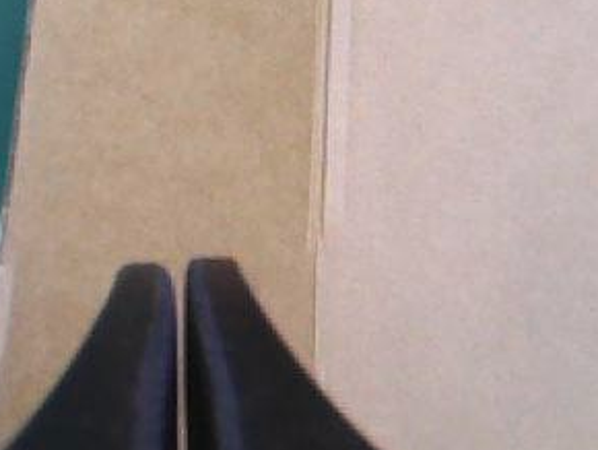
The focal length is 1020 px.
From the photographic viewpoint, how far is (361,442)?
0.084 meters

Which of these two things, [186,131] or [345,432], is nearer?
[345,432]

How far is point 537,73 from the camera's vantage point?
0.877 ft

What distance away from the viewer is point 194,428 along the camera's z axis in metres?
0.101

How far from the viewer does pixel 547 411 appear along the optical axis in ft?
0.855

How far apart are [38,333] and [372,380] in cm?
10.2

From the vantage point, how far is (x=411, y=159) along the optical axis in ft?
0.877

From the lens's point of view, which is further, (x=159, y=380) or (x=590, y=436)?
(x=590, y=436)

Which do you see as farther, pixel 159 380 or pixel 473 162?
pixel 473 162

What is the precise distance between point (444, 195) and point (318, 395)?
18.0cm

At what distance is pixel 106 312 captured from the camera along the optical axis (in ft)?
0.338

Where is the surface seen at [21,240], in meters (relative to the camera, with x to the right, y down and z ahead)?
(-0.050, 0.003, 0.183)

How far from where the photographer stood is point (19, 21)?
0.906ft

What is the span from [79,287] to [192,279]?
8.8 cm

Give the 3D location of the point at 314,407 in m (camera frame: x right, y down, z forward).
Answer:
(0.001, 0.015, 0.088)

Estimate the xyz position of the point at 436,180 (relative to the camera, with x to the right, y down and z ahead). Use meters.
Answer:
(0.034, -0.012, 0.266)

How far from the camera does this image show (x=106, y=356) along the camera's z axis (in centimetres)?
9.5

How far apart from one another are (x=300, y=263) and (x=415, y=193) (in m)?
0.035

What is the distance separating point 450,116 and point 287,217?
0.165 feet

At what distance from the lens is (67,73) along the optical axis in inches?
7.58

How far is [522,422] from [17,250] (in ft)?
0.443
